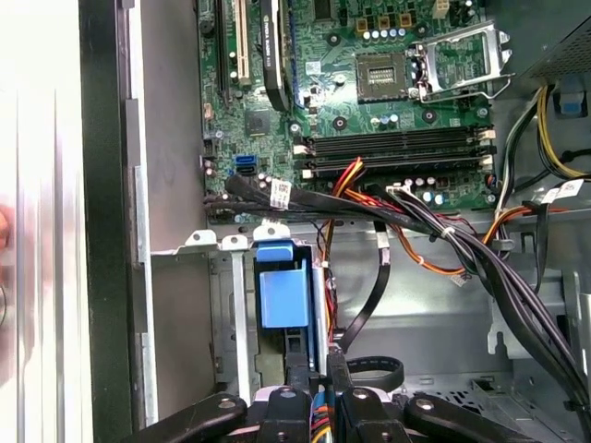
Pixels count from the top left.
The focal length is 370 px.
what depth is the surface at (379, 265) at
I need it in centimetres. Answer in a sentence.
Looking through the camera, the surface at (379, 265) is about 25.5 cm away.

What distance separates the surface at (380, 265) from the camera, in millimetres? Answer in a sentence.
The range from the camera to the surface at (380, 265) is 255 mm.

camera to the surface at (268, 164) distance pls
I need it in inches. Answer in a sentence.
The distance between the lens and the surface at (268, 164) is 12.3 in.

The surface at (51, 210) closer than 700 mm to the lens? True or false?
true

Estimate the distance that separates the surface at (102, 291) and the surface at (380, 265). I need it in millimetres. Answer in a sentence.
Measured point to point, the surface at (102, 291) and the surface at (380, 265) are 173 mm apart.

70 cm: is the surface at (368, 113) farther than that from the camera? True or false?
false

